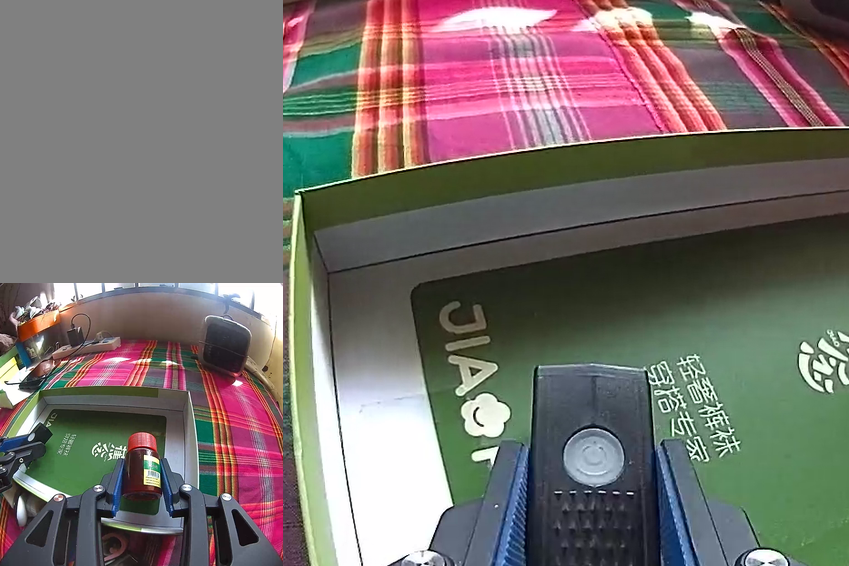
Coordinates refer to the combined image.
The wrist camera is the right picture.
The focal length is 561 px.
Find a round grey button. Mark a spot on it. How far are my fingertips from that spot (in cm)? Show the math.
Where the fingertips would meet: pixel (586, 458), depth: about 13.1 cm
Round grey button: pixel (593, 456), depth: about 11.4 cm
Ahead = object depth - fingertip depth = 11.4 - 13.1 = -1.7 cm
Right of the fingertips: about 0.2 cm
Down from the fingertips: about -0.5 cm
Straight-line distance = sqrt(ahead^2 + right^2 + down^2) = sqrt((-1.7)^2 + 0.2^2 + (-0.5)^2) = 1.8 cm
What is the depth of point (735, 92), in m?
0.262
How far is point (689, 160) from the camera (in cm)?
17.7
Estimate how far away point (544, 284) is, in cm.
17.1
